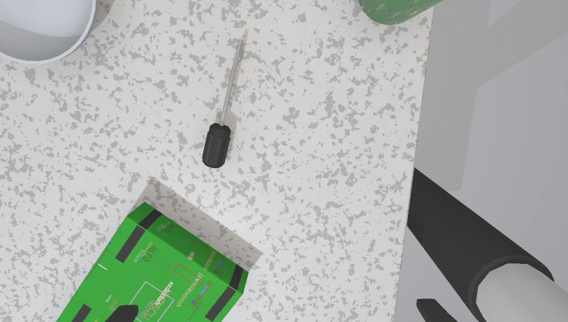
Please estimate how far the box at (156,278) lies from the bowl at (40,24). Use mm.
Roughly 276 mm

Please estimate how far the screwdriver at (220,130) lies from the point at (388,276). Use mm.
Roughly 243 mm

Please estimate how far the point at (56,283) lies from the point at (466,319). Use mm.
Roughly 1478 mm

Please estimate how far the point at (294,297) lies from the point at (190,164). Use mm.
Roughly 190 mm

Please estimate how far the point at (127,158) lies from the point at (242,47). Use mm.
Roughly 169 mm

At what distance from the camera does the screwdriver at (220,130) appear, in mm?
Roughly 356 mm

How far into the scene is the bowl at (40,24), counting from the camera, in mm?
Roughly 359 mm

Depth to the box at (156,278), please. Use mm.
Roughly 368 mm

